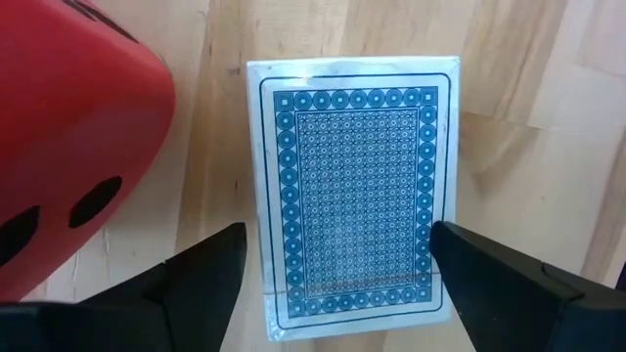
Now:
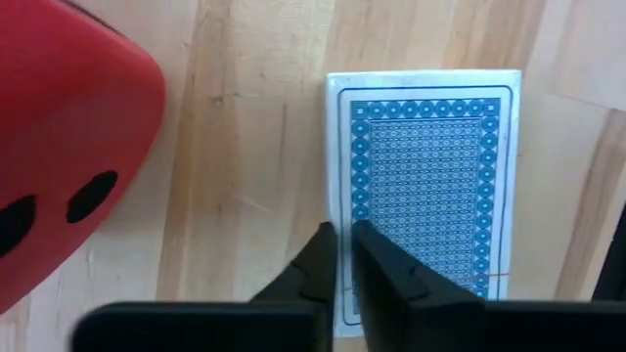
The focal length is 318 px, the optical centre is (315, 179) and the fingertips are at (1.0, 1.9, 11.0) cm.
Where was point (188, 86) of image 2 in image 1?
[204, 58]
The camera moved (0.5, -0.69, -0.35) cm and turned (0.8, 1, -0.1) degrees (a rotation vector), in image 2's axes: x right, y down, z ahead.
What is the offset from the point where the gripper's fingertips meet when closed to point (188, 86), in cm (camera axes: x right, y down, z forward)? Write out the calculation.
Same point in image 1: (204, 58)
Lens distortion: small
With the camera's turn undone = (204, 58) rotated by (-0.8, -1, 0.1) degrees = (199, 62)
Disparity in y = 62 − 86 = -24 px
Pixels from centre = 62 − 179 = -117 px
Depth = (focal length × move down − pixels from centre × move ahead) / disparity = (318 × (-0.69) − (-117) × (-0.35)) / (-24) = (-219.42 − 40.95) / (-24) = -260.37 / (-24) = 10.8 cm
Right of the camera = (x − centre x) × depth / focal length = (188 − 315) × 10.8 / 318 = -4.3 cm
Down from the camera = (y − centre y) × depth / focal length = (86 − 179) × 10.8 / 318 = -3.2 cm
From the fingertips = (right, down, depth) − fingertips = (-4.3, -3.2, 10.8) − (1.0, 1.9, 11.0) = (-5.3, -5.1, -0.2) cm
Would closing now pinch that exact spot? no
